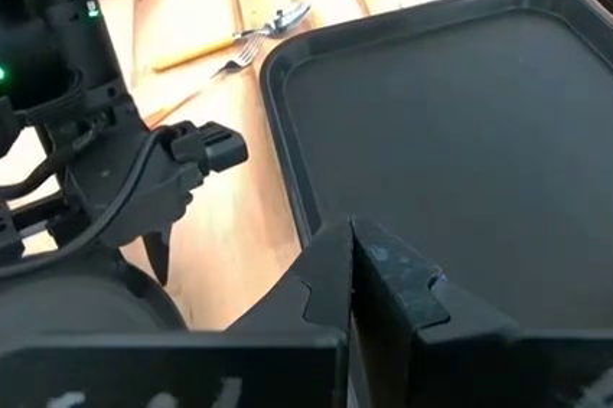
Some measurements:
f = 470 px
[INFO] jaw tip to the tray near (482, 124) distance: 365 mm.
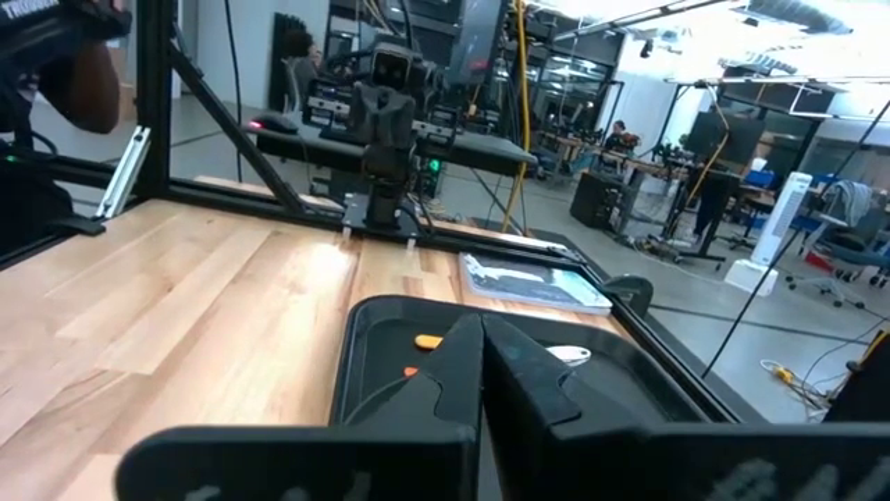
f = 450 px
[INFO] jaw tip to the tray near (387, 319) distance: 434 mm.
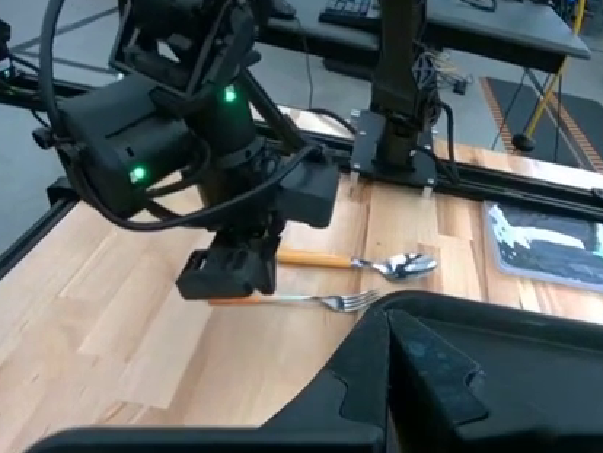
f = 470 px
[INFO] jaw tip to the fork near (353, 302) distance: 402 mm.
